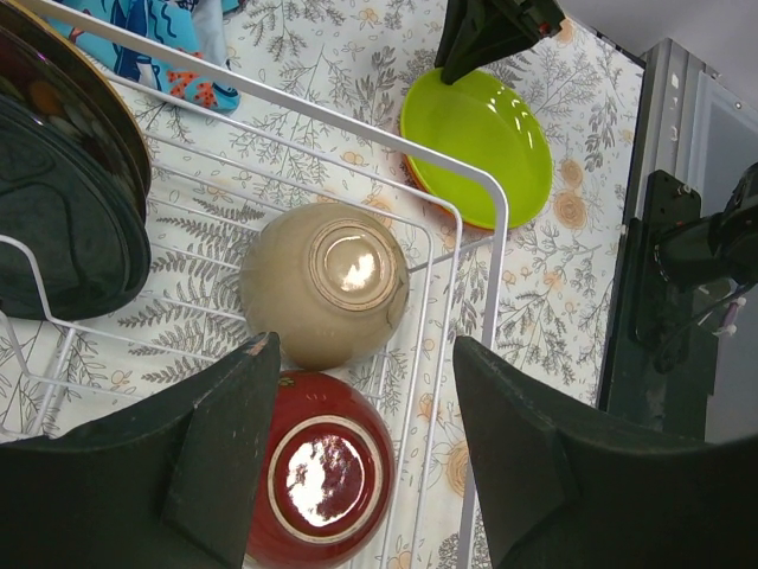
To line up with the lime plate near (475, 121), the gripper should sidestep right.
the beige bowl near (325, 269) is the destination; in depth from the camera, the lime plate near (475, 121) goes closer
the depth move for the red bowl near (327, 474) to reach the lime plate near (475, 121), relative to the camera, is farther
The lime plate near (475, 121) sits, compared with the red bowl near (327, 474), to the right in the photo.
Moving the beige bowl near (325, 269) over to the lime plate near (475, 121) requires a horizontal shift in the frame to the right.
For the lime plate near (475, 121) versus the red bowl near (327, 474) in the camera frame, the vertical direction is up.
